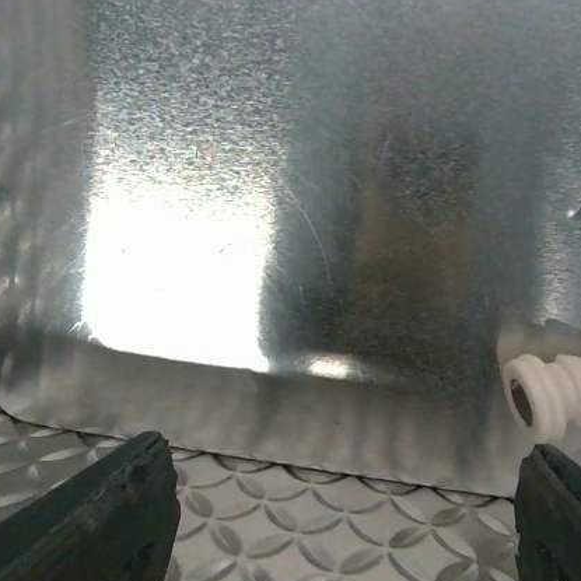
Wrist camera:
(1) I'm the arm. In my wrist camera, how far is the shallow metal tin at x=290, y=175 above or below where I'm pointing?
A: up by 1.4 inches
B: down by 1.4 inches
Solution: A
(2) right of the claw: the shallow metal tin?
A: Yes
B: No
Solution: B
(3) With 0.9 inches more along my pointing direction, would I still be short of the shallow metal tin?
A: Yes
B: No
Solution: A
